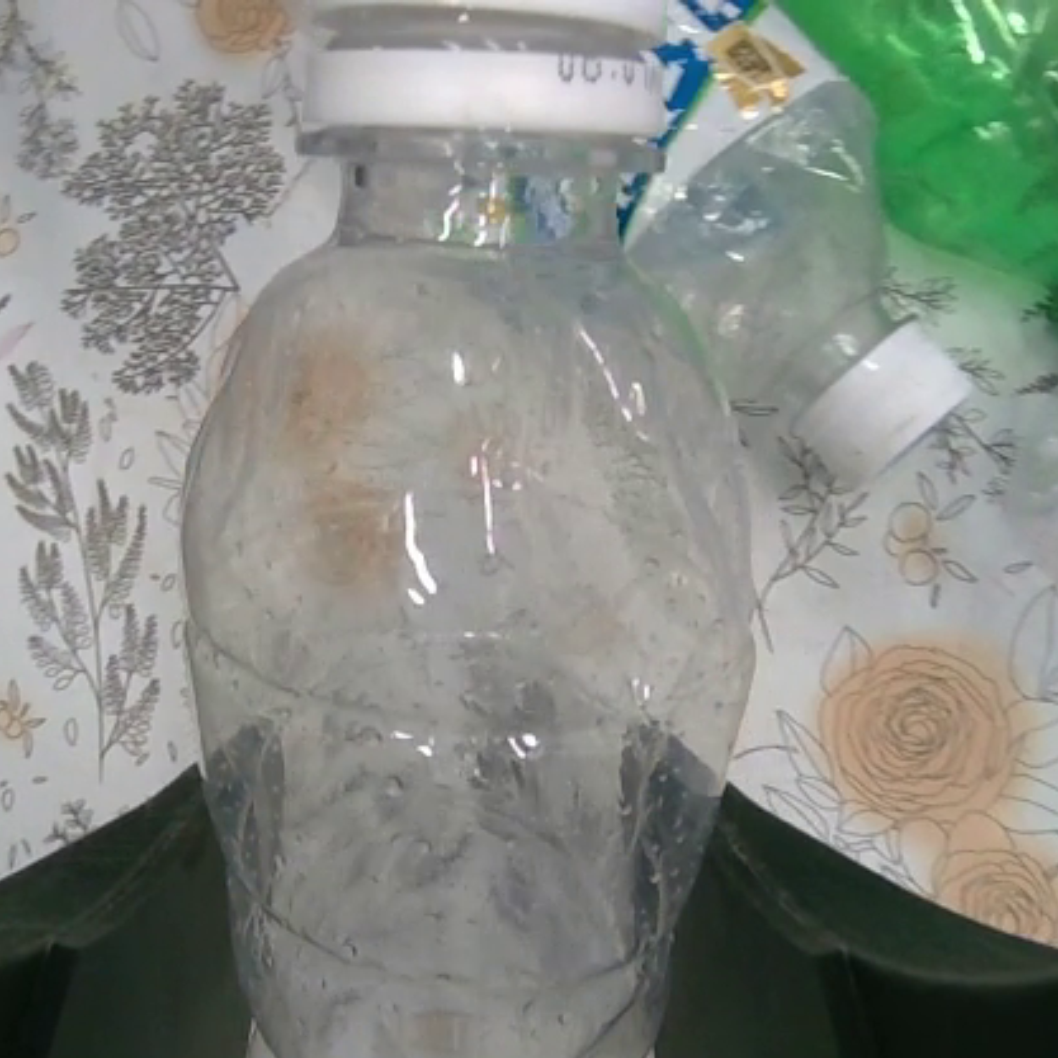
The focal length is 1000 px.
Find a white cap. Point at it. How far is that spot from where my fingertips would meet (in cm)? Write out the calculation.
Where the fingertips would meet: at (455, 748), depth ≈ 14.9 cm
White cap: at (896, 394), depth ≈ 18.4 cm
Forward = object depth − fingertip depth = 18.4 − 14.9 = 3.5 cm
Right of the fingertips ≈ 8.2 cm
Down from the fingertips ≈ -6.1 cm
Total distance = √(forward² + right² + down²) = √(3.5² + 8.2² + (-6.1)²) = 10.8 cm
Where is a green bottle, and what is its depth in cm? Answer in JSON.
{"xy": [1026, 150], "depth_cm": 19.4}
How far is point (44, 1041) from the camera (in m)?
0.065
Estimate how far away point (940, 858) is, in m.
0.219
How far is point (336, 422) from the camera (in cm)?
8.2
